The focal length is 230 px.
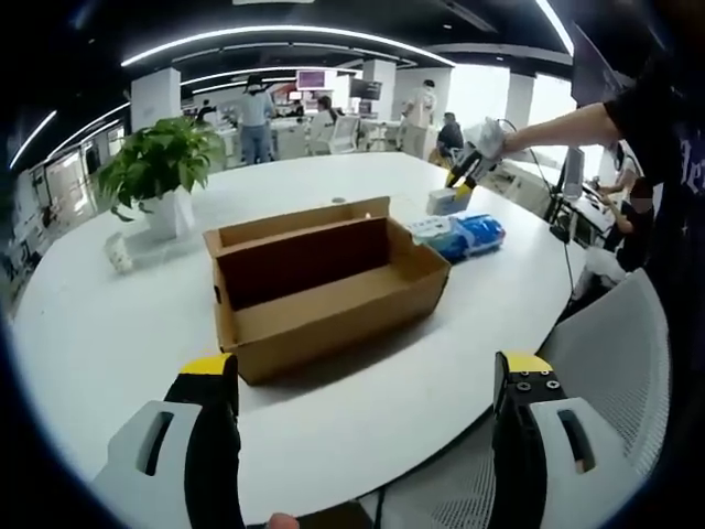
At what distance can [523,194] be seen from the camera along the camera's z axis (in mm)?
2114

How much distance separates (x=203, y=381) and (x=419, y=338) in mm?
285

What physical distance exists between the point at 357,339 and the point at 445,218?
30.8 cm

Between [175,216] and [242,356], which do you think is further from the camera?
[175,216]

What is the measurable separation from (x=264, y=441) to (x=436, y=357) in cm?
23.9

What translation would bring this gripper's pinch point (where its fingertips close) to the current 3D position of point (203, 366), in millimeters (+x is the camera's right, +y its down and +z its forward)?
(-71, 0, -44)

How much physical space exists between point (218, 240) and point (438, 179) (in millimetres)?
864

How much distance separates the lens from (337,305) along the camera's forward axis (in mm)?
345

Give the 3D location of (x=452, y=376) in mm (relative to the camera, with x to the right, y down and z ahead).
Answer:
(116, 156, 258)

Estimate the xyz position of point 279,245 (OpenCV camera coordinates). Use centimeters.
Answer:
(-12.0, -1.5, 32.0)

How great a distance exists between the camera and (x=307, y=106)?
2.905 meters

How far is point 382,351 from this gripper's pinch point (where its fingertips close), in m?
0.183

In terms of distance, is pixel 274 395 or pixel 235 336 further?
pixel 235 336

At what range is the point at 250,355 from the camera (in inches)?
7.71

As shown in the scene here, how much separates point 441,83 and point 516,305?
21.451 ft

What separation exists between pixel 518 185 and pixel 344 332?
8.926 ft

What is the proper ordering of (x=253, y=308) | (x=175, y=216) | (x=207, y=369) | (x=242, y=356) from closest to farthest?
(x=207, y=369), (x=242, y=356), (x=253, y=308), (x=175, y=216)

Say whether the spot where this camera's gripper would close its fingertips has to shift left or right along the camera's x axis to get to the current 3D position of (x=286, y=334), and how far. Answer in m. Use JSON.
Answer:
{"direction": "left", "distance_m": 0.070}

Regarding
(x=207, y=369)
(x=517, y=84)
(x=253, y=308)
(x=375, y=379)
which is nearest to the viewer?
(x=207, y=369)

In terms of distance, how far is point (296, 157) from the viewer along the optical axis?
2991 mm

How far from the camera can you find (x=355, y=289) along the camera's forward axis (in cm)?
37.5

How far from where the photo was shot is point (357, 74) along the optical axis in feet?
17.762

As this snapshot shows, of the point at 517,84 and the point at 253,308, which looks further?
the point at 517,84

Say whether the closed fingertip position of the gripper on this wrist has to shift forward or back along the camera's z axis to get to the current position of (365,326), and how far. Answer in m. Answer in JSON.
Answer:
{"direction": "forward", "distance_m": 0.141}

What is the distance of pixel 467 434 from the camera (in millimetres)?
192

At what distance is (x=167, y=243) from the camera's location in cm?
43.8

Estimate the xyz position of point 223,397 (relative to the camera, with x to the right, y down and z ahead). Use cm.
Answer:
(-5.3, 5.4, 6.5)
